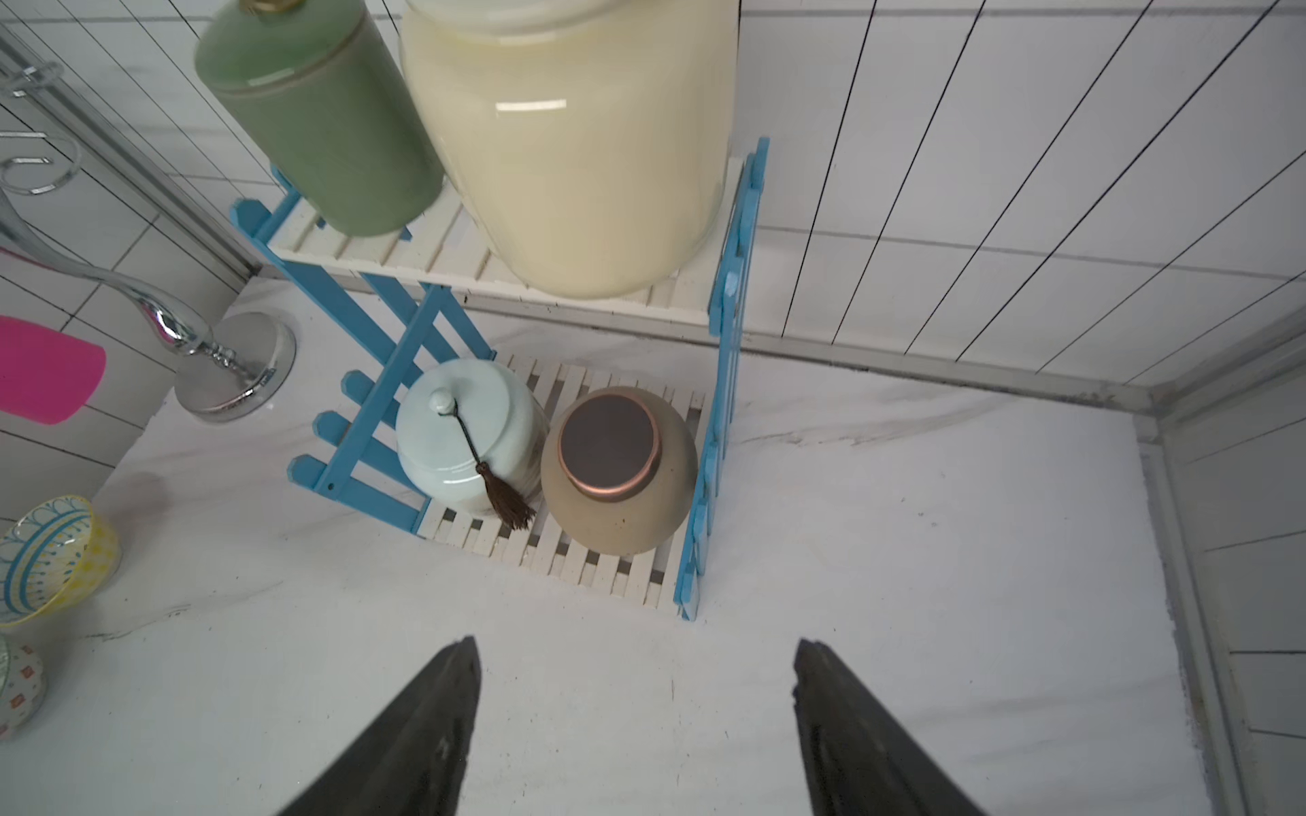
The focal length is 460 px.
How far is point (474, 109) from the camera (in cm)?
14.8
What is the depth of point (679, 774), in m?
0.368
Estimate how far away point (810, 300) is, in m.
0.488
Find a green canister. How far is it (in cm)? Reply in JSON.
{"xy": [292, 60], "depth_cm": 19.4}
